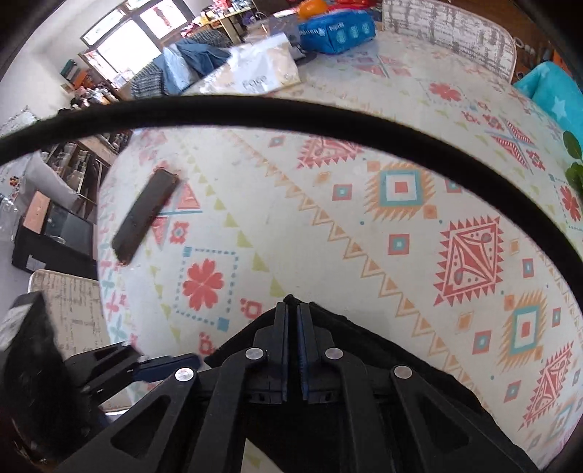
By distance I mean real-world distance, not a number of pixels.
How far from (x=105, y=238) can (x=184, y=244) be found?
0.892 feet

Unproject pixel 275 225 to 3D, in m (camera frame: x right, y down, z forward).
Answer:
(-0.014, -0.027, 0.244)

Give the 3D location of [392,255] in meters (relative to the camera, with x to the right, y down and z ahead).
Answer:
(0.098, 0.005, 0.195)

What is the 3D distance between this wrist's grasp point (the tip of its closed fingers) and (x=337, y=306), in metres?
0.081

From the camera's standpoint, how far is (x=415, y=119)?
232 mm

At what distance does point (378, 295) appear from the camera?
188mm

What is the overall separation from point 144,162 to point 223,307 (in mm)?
421

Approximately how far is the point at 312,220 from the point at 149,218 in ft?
0.854

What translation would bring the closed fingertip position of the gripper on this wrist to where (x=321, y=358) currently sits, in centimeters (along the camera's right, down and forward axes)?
(1.1, 0.3, -5.4)

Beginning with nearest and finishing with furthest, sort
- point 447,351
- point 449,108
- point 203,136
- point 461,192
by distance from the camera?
1. point 447,351
2. point 461,192
3. point 449,108
4. point 203,136

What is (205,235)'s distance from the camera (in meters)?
0.271

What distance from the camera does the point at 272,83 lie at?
31.1 centimetres

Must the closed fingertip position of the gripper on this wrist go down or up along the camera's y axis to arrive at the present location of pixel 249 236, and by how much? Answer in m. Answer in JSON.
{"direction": "up", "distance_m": 0.052}

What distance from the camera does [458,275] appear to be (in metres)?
0.166

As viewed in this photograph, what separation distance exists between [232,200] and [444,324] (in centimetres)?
27.7

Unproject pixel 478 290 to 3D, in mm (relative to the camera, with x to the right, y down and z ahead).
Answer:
(181, 39, 154)

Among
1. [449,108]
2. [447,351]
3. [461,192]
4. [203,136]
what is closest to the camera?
[447,351]

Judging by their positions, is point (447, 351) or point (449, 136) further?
point (449, 136)

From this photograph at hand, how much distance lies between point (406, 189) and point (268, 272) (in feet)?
0.563

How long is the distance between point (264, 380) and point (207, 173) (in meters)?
0.316

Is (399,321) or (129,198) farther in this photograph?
(129,198)

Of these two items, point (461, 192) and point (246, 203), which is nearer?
point (461, 192)

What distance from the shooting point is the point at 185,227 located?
0.288 m

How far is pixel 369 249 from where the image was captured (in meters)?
0.204

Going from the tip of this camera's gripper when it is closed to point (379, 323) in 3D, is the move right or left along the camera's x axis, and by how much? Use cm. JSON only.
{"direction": "right", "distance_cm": 8.0}

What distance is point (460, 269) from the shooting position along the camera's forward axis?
0.167 meters

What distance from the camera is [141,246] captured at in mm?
305
